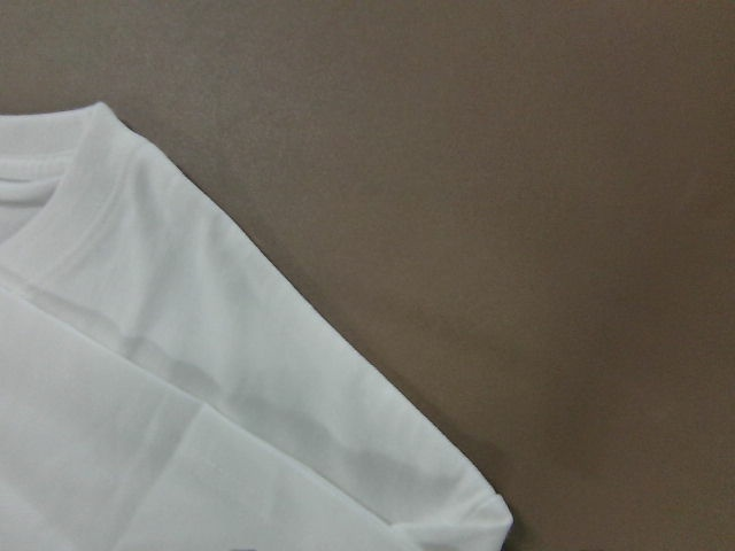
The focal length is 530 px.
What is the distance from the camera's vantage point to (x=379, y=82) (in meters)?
0.20

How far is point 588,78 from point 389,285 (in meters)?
0.10

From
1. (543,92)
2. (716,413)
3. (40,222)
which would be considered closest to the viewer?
(716,413)

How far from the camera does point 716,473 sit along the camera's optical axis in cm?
15.9

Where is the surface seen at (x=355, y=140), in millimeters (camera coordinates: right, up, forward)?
(-5, 49, 193)

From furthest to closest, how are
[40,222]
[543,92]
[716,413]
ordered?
1. [40,222]
2. [543,92]
3. [716,413]

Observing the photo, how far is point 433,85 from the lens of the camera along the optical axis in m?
0.19

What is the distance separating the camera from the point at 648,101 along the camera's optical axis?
179mm

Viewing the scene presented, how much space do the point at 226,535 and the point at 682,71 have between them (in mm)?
219

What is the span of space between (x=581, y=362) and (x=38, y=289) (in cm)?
19.9

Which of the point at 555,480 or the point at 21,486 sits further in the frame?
the point at 21,486

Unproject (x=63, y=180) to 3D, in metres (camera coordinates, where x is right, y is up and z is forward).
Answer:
(-0.119, 0.036, 0.206)

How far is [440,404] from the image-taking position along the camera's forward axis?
0.573 feet

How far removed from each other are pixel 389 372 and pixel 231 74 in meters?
0.13

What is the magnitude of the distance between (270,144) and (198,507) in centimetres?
13.2

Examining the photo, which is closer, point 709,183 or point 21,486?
point 709,183

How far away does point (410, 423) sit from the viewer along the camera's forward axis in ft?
0.57

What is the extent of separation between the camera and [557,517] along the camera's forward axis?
164 mm

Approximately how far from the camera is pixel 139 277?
198 millimetres

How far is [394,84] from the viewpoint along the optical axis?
0.638 feet

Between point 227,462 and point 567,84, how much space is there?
175mm

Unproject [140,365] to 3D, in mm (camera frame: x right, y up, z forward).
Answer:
(-83, -33, 192)

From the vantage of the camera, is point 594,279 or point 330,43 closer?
point 594,279
